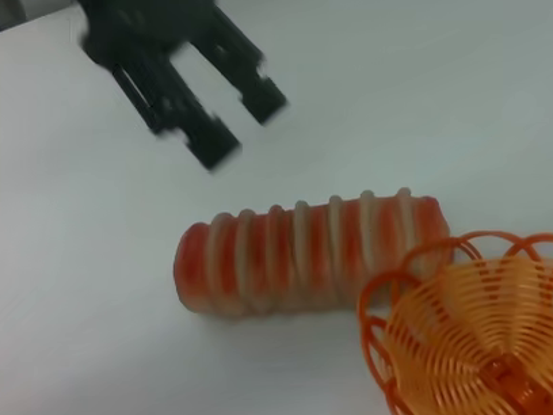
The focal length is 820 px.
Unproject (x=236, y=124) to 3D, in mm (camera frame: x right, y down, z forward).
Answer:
(-29, -60, 593)

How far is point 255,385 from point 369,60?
0.31m

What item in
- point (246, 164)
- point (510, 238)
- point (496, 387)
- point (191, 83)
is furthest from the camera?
point (191, 83)

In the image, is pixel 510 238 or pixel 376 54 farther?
pixel 376 54

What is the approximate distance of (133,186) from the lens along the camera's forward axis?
0.56 meters

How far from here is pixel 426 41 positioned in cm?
62.3

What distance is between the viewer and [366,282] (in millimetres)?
401

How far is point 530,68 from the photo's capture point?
1.822 ft

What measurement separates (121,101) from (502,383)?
16.58 inches

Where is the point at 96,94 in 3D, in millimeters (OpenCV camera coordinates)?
(-147, -93, 685)

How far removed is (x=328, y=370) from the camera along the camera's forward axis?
39.3 cm

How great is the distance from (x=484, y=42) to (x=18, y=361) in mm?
384

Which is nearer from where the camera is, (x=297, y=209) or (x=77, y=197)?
(x=297, y=209)

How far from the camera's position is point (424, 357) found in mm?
357

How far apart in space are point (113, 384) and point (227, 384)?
61 mm

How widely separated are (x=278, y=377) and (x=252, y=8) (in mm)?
439

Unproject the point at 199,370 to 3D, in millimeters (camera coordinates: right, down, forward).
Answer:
(-37, 81, 414)

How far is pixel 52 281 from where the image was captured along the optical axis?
1.645ft

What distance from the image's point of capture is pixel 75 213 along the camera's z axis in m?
0.55

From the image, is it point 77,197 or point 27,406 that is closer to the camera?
point 27,406

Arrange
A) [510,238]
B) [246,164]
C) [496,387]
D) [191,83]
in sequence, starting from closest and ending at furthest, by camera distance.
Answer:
[496,387] < [510,238] < [246,164] < [191,83]

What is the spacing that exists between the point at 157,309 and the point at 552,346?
0.698ft

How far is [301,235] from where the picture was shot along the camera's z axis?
411 millimetres
